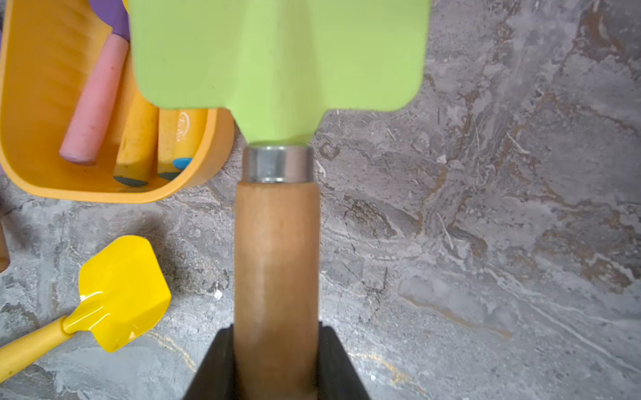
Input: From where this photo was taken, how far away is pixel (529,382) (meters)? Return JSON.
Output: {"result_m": 0.217}
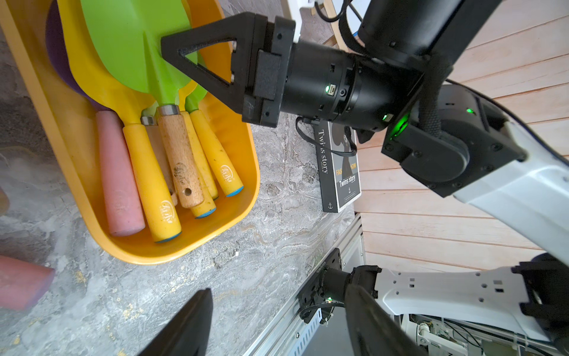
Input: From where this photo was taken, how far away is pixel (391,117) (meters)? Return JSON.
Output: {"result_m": 0.167}
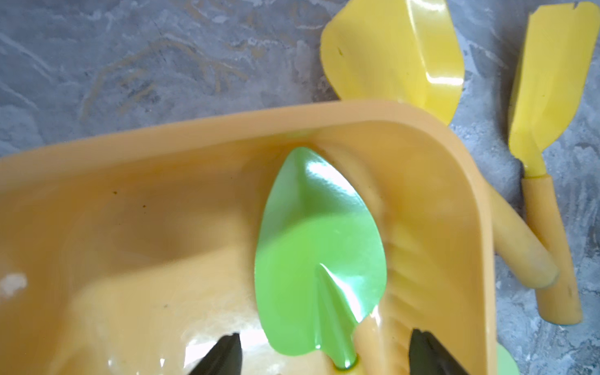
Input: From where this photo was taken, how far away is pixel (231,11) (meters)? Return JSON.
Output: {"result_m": 0.119}
